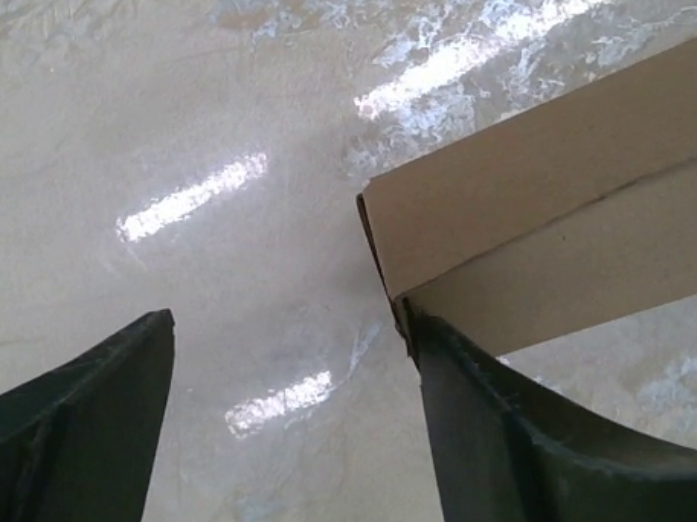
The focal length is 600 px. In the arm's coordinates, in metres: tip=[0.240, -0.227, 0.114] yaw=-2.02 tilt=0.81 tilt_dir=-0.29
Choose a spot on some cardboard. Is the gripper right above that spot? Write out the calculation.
Cardboard: pixel (536, 254)
Where the gripper would land: (344, 277)
Gap right in the picture ≈ 0.058 m
Gap up in the picture ≈ 0.019 m
Picture right, in the arm's axes = (cos(yaw), sin(yaw)) = (cos(-2.02), sin(-2.02)) = (-0.434, -0.901)
Picture up, in the arm's axes = (-sin(yaw), cos(yaw)) = (0.901, -0.434)
Move = gap right × picture right + gap up × picture up = 0.058 × (-0.434, -0.901) + 0.019 × (0.901, -0.434) = (-0.008, -0.061) m
Target = tip + move = (0.240, -0.227) + (-0.008, -0.061) = (0.232, -0.288) m
Length of the move = √((-0.008)² + (-0.061)²) = 0.062 m
Lined up (within 0.02 m)? 0.062 ≥ 0.02, so no
